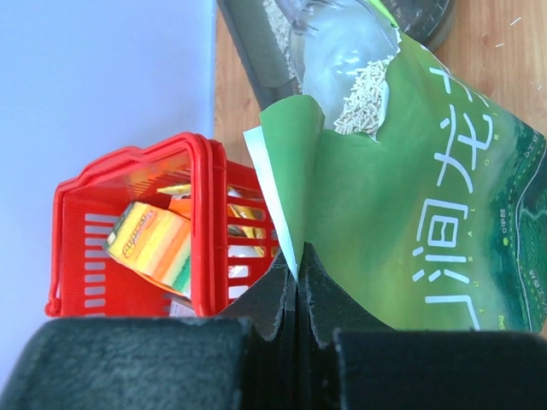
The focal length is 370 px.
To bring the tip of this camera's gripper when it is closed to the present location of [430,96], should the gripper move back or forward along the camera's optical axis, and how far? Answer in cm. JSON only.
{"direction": "forward", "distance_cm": 2.0}

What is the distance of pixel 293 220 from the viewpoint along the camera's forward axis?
11.9 cm

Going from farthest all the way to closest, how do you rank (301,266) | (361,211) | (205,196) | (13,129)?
1. (13,129)
2. (205,196)
3. (361,211)
4. (301,266)

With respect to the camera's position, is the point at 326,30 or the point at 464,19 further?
the point at 464,19

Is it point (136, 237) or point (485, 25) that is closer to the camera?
point (485, 25)

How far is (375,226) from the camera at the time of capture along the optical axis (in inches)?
6.14

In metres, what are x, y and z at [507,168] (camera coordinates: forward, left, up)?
(0.197, -0.131, 0.020)

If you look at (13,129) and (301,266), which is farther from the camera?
(13,129)

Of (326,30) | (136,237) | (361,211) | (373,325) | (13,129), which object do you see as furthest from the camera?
(13,129)

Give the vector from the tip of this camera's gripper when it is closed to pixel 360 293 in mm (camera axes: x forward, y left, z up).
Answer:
(1, -26, -18)

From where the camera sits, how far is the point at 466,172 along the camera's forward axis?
18.2 centimetres

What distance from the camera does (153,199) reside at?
18.27 inches

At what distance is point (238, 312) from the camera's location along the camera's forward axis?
0.273 ft

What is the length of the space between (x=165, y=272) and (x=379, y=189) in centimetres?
30.4

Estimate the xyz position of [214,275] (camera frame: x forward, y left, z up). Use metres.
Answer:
(0.250, 0.039, -0.047)

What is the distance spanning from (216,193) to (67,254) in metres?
0.304

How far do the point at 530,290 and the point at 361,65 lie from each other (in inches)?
6.54

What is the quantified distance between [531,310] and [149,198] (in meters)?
0.405

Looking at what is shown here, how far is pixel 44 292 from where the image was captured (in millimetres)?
496

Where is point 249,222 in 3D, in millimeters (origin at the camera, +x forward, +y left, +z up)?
(296, 19, -14)

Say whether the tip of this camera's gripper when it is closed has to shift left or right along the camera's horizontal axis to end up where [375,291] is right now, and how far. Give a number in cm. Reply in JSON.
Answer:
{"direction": "right", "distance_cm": 3.4}

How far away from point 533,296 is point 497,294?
38 millimetres

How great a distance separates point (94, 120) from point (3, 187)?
14.5 cm

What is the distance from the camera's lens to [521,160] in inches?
7.96

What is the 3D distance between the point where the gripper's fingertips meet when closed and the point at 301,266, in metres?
0.031

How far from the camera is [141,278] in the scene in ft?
1.707

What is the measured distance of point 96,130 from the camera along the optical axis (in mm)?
552
